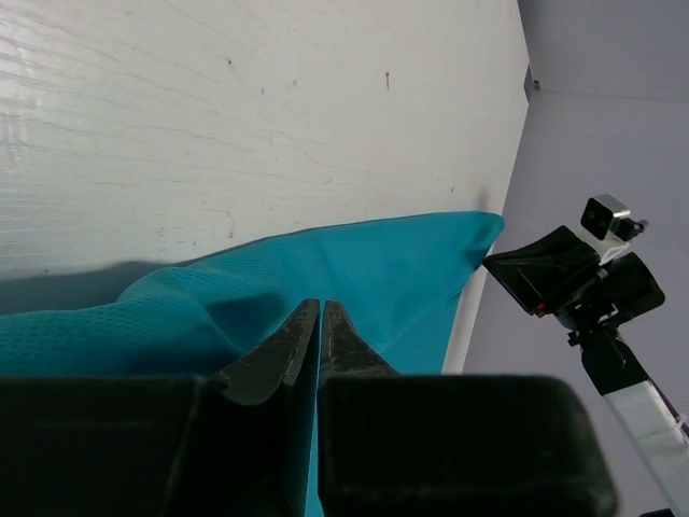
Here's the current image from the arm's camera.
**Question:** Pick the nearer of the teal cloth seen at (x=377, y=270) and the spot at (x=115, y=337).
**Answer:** The spot at (x=115, y=337).

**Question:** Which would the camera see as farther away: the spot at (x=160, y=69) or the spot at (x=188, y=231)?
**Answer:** The spot at (x=188, y=231).

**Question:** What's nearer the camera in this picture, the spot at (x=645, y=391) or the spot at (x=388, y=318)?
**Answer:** The spot at (x=388, y=318).

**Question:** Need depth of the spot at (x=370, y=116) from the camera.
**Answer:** ~23.9 cm.

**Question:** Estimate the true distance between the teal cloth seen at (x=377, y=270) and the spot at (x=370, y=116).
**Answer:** ~9.7 cm.

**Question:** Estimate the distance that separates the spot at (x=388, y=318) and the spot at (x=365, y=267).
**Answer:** ~4.8 cm.

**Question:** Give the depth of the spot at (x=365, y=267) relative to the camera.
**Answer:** ~26.2 cm.

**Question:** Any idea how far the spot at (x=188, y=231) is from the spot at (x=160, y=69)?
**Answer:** ~5.1 cm.

